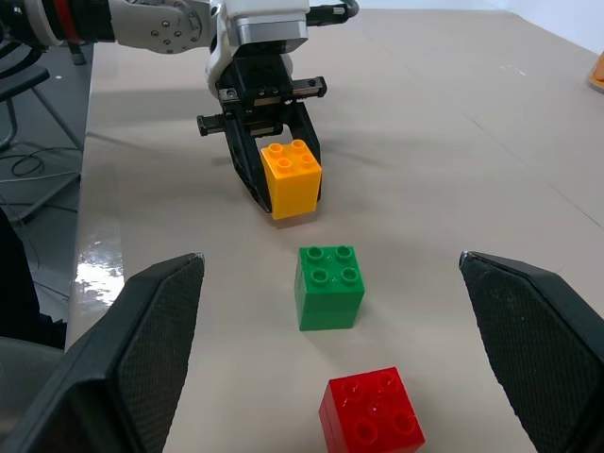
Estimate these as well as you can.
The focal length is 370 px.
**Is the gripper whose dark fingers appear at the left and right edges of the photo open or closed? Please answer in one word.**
Open

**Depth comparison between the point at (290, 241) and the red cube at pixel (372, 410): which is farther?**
point at (290, 241)

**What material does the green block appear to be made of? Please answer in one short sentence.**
The green block appears to be made of plastic.

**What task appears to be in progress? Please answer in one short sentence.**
Robot arms appear to be picking up and arranging toy building blocks on a table.

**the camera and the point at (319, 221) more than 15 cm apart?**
Yes

